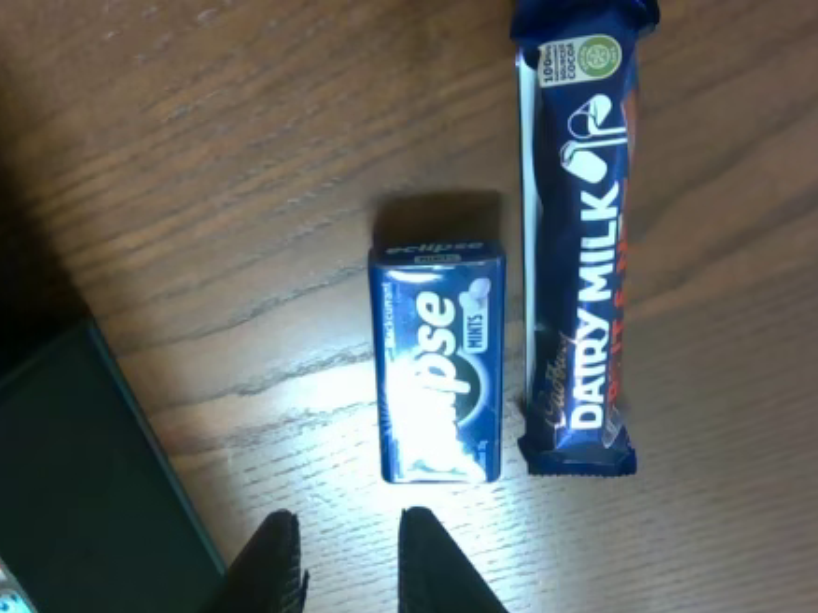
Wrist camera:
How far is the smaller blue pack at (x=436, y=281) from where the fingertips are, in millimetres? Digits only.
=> 95
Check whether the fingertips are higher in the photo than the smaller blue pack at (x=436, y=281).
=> no
